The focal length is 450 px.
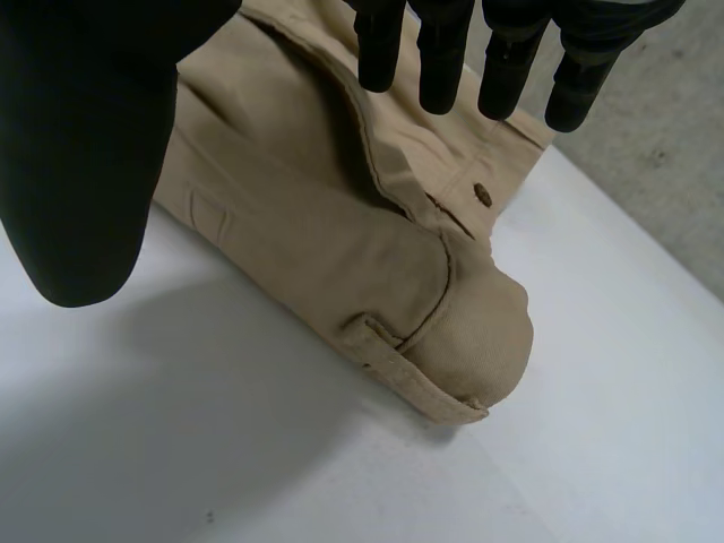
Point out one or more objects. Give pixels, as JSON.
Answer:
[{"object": "button", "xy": [483, 192]}]

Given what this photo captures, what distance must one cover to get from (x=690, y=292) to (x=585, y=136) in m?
0.245

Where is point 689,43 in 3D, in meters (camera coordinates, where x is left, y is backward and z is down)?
(-0.392, -0.522, -0.265)

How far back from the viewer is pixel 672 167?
558 mm

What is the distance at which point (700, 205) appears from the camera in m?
0.549

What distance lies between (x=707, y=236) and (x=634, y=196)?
0.319 ft

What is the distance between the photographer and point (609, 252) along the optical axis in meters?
0.431

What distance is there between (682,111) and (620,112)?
0.067 m

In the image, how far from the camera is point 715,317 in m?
0.492

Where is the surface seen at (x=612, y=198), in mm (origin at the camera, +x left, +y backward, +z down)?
(-349, -607, -95)

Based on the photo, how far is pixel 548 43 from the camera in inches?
24.21

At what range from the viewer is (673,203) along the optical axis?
1.856 ft

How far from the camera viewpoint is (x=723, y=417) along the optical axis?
312mm

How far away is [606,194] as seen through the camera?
610 mm

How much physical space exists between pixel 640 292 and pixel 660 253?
0.196m
